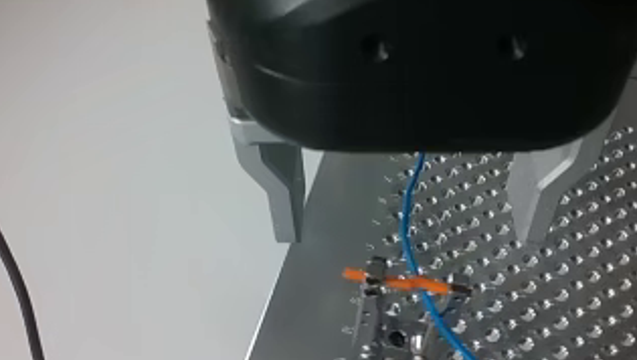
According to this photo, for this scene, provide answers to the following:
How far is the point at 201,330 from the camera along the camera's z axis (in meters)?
0.355

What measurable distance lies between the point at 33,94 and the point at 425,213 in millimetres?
303

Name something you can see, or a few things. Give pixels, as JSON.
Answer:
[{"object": "cable", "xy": [407, 211]}, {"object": "orange-marked clip", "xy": [405, 286]}]

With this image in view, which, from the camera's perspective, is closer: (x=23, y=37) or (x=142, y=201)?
(x=142, y=201)

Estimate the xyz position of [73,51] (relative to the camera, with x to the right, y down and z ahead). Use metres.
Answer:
(-0.195, -0.103, 0.513)

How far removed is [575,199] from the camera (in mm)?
424

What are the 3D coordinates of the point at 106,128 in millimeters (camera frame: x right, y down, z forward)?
(-152, -37, 458)

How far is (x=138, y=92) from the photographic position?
0.485 m

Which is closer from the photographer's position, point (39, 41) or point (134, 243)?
point (134, 243)

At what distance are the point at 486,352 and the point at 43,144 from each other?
0.327m

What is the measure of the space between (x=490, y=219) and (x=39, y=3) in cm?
42.6

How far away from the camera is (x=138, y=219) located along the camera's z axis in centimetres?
40.5

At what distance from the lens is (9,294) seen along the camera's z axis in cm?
36.7

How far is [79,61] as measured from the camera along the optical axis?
50.6 cm

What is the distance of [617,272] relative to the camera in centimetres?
38.6

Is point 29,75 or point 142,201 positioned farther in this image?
point 29,75

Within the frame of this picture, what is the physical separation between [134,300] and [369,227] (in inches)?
5.89

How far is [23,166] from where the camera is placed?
16.92 inches
